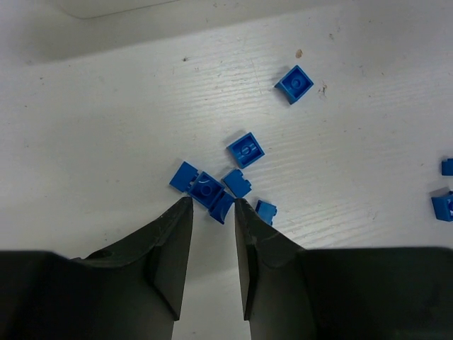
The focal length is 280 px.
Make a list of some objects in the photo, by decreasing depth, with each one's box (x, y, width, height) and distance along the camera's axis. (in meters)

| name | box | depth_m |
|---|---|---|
| blue lego brick | [275, 65, 39, 39] | 0.165 |
| blue lego brick | [228, 132, 37, 37] | 0.162 |
| blue lego brick | [222, 169, 29, 29] | 0.161 |
| blue lego brick | [188, 172, 36, 37] | 0.158 |
| blue lego brick | [169, 162, 30, 30] | 0.158 |
| blue lego brick | [209, 191, 25, 34] | 0.157 |

